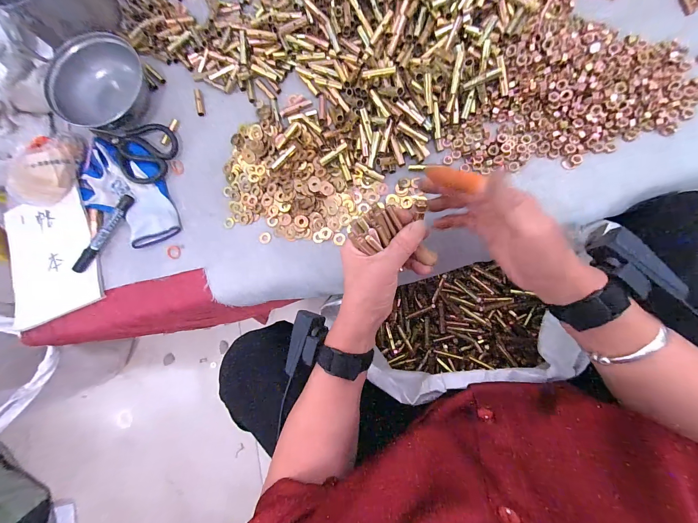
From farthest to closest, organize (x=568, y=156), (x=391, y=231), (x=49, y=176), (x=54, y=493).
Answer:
(x=54, y=493) → (x=49, y=176) → (x=568, y=156) → (x=391, y=231)

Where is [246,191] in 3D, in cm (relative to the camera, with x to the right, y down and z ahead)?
(-14.5, -9.9, 41.4)

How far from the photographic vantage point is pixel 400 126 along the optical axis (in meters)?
0.37

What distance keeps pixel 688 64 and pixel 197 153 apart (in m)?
0.63

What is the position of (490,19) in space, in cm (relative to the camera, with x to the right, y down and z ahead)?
(17.4, -29.7, 36.0)

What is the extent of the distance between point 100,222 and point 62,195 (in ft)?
0.21

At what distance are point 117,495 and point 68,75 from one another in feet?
3.43

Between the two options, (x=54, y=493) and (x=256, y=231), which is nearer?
(x=256, y=231)

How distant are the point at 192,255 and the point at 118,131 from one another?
0.753ft

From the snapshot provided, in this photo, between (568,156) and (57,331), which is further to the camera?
(57,331)

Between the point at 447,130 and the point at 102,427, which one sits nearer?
the point at 447,130

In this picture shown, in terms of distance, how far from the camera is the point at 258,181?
1.353ft

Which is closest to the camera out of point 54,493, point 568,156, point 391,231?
point 391,231

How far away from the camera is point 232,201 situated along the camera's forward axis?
0.42 meters

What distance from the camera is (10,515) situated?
72.1cm

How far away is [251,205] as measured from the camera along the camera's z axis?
16.19 inches

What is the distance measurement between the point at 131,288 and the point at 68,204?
0.17 meters

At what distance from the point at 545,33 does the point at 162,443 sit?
127.3cm

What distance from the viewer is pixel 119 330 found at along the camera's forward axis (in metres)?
0.46

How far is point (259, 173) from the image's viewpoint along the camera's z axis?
16.29 inches

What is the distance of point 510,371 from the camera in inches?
14.17

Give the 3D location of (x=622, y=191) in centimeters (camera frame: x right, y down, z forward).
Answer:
(32.1, -8.3, 34.5)

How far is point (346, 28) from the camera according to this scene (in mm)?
393
